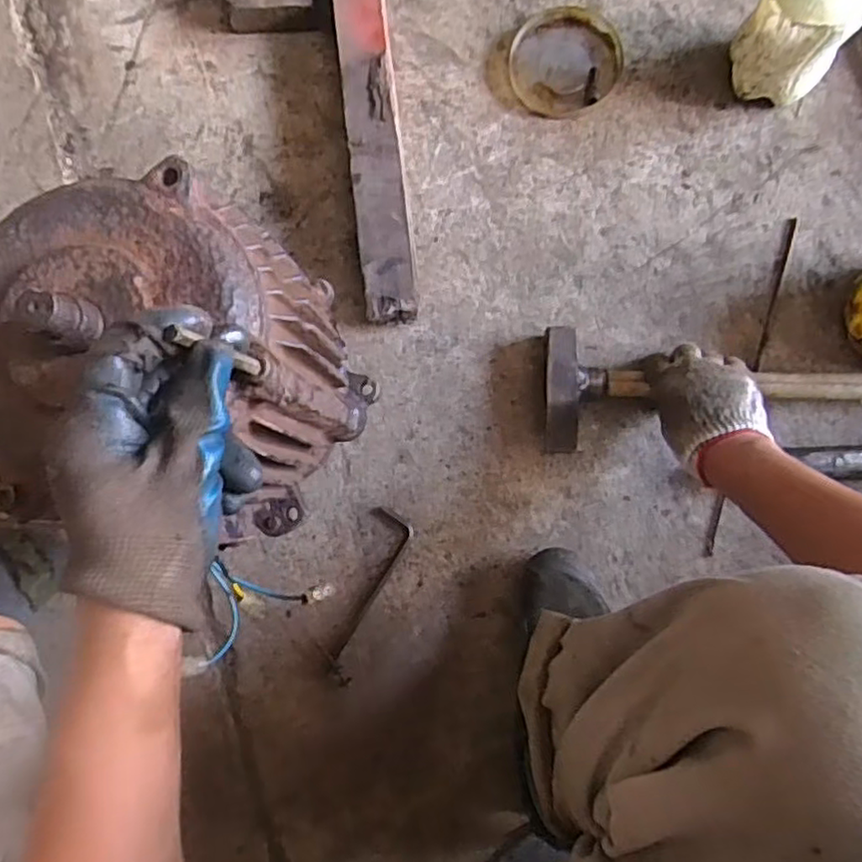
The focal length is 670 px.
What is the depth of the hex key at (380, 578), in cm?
67.2
